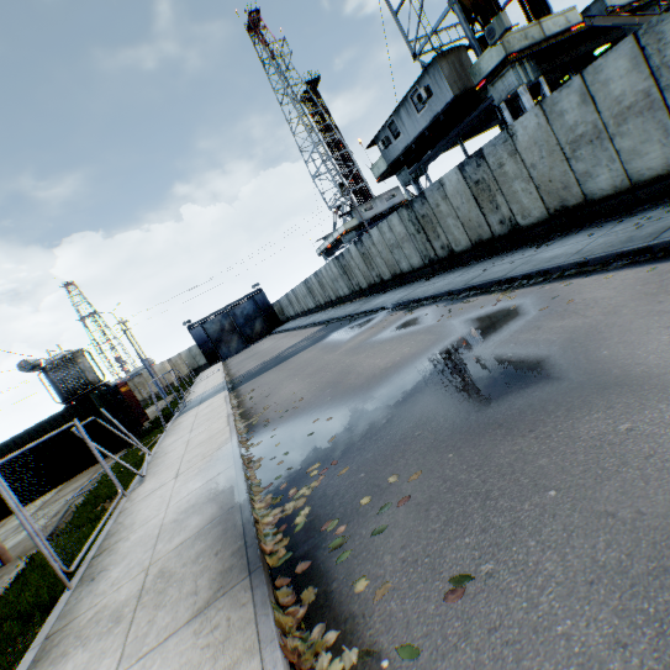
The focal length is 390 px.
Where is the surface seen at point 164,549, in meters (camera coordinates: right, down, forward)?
(-2.35, 2.96, 5.65)

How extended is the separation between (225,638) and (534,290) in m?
7.89

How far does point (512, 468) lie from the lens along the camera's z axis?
3.62 meters

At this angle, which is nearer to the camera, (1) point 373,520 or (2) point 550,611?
(2) point 550,611

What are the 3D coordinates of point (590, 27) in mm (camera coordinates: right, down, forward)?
(10811, -13003, 15899)

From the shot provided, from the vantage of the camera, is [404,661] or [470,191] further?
[470,191]

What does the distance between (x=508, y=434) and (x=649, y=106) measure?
841 cm

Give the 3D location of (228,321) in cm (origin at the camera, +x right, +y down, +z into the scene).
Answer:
(-1429, -191, 5379)

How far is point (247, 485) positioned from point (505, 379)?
4232 millimetres

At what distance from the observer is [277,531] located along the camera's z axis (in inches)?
192

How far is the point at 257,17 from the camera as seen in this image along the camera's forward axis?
1885 inches

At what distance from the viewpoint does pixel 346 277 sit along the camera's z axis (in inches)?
1100

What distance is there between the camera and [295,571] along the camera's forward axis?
3.97 metres

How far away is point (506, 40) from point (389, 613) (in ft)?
62.0

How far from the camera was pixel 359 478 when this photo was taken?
196 inches

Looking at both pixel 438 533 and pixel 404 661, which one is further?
pixel 438 533

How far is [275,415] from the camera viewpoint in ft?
33.7

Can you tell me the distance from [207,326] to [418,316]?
148 ft

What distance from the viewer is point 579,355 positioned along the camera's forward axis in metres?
4.80

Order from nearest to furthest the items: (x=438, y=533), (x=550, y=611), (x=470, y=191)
(x=550, y=611) < (x=438, y=533) < (x=470, y=191)

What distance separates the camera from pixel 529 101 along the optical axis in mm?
15110

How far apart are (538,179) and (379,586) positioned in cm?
1148

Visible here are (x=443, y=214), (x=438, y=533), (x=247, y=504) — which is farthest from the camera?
(x=443, y=214)
